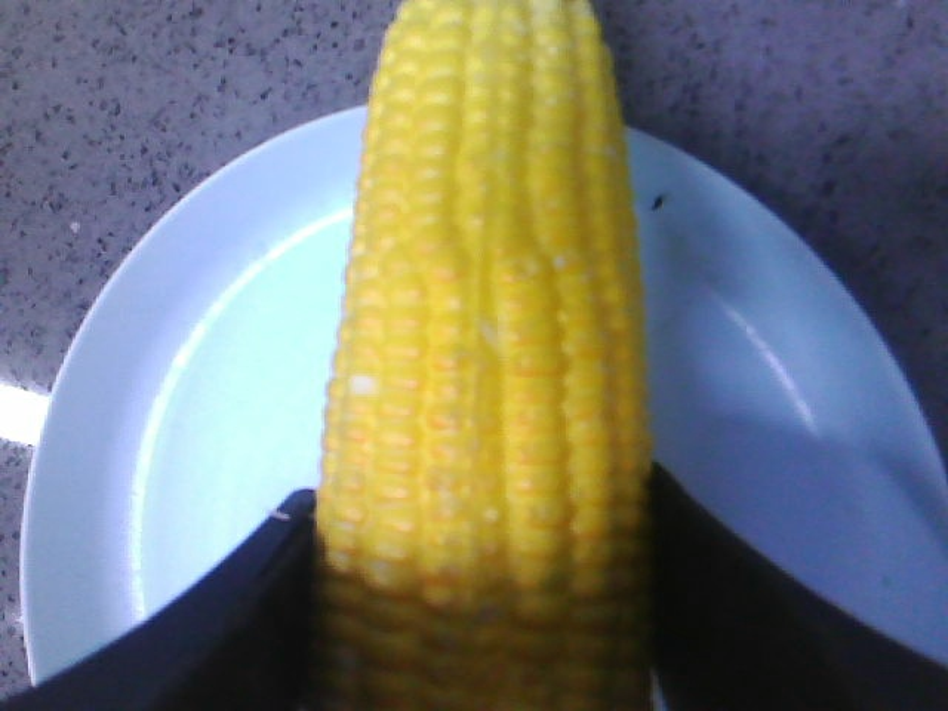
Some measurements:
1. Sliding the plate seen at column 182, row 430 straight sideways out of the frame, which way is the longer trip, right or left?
right
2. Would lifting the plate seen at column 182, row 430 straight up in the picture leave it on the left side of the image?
yes
